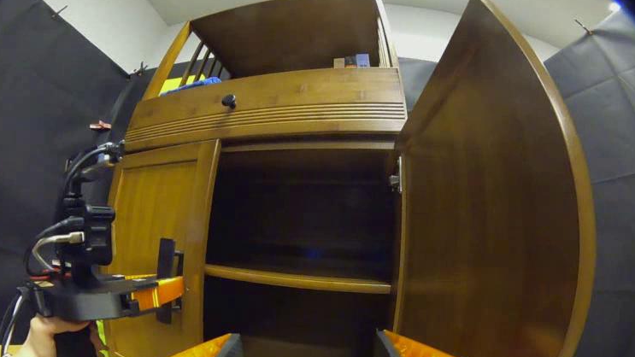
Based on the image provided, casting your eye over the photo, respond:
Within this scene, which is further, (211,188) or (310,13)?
(310,13)

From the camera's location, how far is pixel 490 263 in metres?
0.125

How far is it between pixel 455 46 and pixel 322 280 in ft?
1.095

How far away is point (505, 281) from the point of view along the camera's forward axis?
0.346 feet

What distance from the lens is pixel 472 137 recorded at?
0.160 metres

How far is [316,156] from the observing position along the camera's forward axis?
0.450m

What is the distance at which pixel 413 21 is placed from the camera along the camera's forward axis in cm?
130.7

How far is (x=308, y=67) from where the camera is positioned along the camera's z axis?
35.89 inches

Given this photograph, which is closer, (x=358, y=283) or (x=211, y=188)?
(x=358, y=283)

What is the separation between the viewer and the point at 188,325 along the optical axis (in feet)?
1.106

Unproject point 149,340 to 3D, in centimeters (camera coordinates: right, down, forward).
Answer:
(-31.2, 32.8, 34.5)

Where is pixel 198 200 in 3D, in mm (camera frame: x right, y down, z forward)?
(-189, 36, 404)

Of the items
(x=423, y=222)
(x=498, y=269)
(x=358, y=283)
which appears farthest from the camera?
(x=358, y=283)

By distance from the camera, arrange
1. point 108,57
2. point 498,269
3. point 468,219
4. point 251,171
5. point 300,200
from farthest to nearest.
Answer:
point 108,57 → point 300,200 → point 251,171 → point 468,219 → point 498,269

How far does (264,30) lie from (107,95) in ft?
2.812

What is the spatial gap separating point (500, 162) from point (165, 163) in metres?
0.493

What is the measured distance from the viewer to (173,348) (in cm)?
33.2

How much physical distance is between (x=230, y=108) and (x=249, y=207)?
366 millimetres

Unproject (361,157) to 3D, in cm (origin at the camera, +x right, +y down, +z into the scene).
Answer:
(7.1, -4.0, 44.3)

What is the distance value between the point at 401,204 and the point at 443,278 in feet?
0.503

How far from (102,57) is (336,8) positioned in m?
1.096

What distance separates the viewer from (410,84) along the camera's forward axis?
97.5 centimetres
